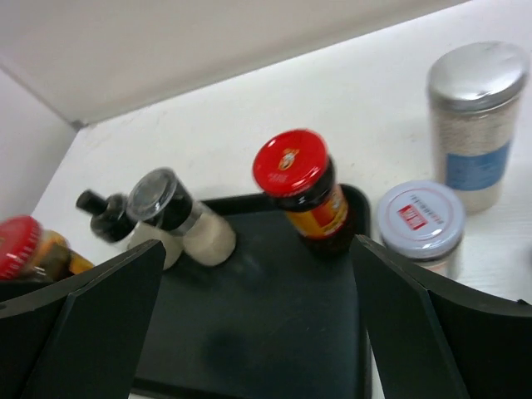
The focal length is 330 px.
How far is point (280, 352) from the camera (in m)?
0.33
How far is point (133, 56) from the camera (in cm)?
66.5
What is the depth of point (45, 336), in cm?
7.0
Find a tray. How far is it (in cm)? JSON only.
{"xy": [261, 326], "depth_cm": 34.8}
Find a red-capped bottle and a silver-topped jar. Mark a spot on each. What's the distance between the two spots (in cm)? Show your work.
Red-capped bottle: pixel (294, 170), depth ≈ 26.1 cm
Silver-topped jar: pixel (477, 82), depth ≈ 21.4 cm
Offset in the image plane ≈ 12.9 cm
Depth offset = 26.1 − 21.4 = 4.7 cm
Straight-line distance = √(offset in the image plane² + depth offset²) = √(12.9² + 4.7²) = 13.7 cm
